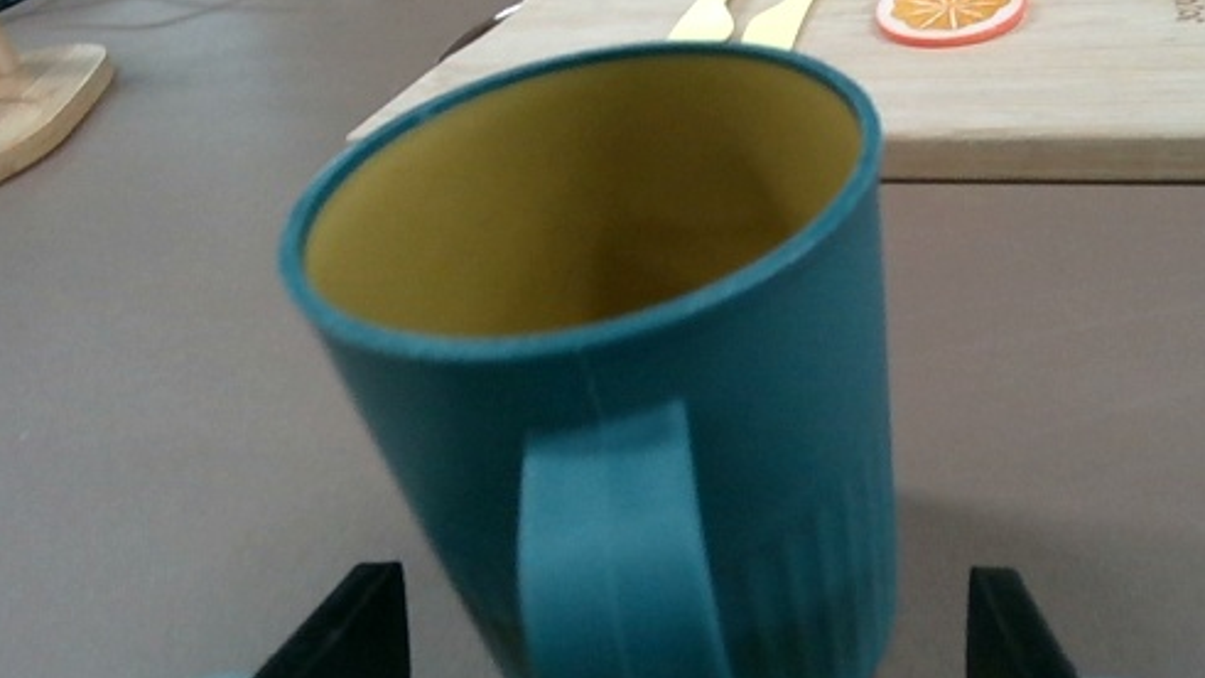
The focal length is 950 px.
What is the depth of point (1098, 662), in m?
0.16
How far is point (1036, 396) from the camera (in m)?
0.22
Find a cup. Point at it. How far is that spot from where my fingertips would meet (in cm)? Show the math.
Where the fingertips would meet: pixel (686, 621), depth ≈ 16.4 cm
Cup: pixel (597, 374), depth ≈ 9.9 cm
Ahead = object depth − fingertip depth = 9.9 − 16.4 = -6.5 cm
Right of the fingertips ≈ -0.5 cm
Down from the fingertips ≈ -5.0 cm
Straight-line distance = √(ahead² + right² + down²) = √((-6.5)² + (-0.5)² + (-5.0)²) = 8.2 cm
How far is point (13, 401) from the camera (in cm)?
27.6
